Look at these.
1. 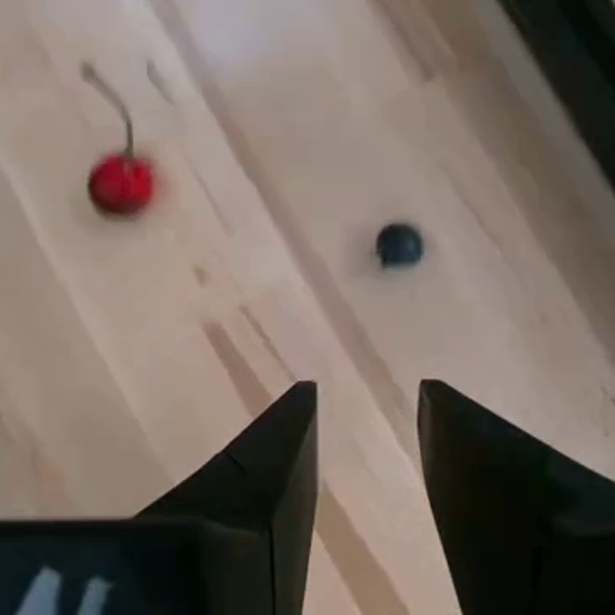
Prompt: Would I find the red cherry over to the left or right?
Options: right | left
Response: left

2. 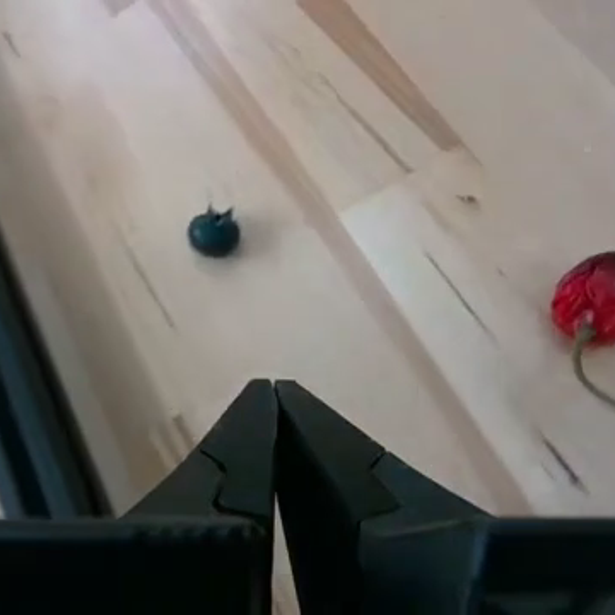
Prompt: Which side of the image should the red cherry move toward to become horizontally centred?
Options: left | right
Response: left

